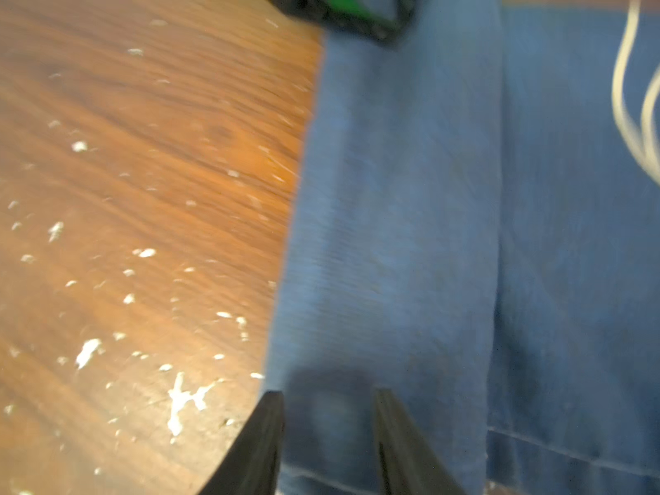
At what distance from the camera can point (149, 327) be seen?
0.480 feet

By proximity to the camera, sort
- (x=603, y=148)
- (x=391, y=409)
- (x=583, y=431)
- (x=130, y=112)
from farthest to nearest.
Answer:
(x=130, y=112) > (x=603, y=148) > (x=583, y=431) > (x=391, y=409)

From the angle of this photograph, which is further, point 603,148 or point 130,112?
point 130,112

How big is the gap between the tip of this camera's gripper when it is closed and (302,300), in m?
0.05

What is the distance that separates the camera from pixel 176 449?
0.440 ft

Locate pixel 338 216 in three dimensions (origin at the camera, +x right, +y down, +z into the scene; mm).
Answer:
(4, -14, 138)

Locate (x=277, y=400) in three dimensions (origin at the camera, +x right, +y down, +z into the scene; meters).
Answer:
(-0.017, 0.045, 0.087)

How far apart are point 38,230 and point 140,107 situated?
0.10m

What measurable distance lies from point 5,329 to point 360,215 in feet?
0.69

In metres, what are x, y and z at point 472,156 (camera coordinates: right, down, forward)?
(0.071, -0.043, 0.146)

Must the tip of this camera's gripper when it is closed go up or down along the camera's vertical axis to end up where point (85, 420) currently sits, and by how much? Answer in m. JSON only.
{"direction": "down", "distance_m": 0.035}

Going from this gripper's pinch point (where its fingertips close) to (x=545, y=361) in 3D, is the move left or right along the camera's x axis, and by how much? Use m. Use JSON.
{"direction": "right", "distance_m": 0.101}

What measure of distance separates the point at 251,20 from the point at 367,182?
0.14 m

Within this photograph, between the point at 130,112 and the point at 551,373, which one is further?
the point at 130,112

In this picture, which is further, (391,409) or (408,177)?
(408,177)

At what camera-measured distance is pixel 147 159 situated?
0.17 meters

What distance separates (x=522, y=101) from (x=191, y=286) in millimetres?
202

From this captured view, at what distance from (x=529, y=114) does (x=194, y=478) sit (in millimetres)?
243

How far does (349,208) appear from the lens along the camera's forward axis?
139 millimetres

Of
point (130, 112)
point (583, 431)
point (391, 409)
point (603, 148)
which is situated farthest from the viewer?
point (130, 112)

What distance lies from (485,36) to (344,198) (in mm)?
119

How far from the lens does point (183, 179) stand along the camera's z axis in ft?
0.54

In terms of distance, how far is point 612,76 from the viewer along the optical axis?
15.7 centimetres

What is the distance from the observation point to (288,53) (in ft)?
0.59

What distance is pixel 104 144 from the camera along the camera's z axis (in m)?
0.17

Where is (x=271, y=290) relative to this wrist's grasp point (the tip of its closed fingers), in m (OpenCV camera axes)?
(-0.025, -0.029, 0.056)

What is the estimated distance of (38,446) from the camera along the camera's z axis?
13.4 centimetres
